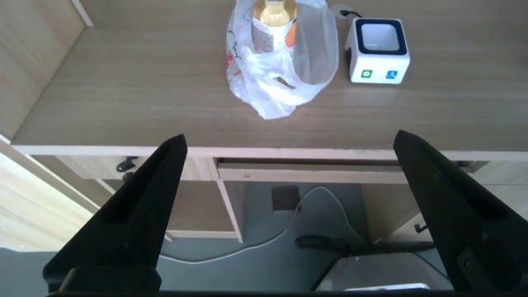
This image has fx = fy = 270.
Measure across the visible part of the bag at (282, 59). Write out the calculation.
Real size ≈ 20.6 cm
Edge pixels: (227, 59), (338, 59)
Size in pixels = 338 - 227 = 111 px
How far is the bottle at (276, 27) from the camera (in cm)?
43.0
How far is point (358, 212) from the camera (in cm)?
111.7
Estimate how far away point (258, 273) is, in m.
1.003
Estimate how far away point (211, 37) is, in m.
0.598
